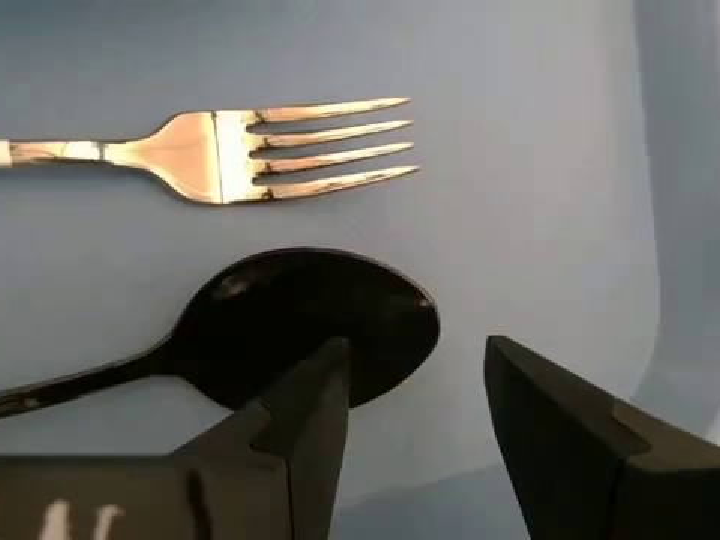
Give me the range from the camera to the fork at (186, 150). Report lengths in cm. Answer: about 10.4 cm
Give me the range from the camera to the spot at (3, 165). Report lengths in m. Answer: about 0.091 m
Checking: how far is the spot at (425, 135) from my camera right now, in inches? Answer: about 5.1 in
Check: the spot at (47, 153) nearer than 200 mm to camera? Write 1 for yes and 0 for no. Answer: 1
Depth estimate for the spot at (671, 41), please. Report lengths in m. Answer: about 0.156 m
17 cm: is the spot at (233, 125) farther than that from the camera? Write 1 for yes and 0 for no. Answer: 0
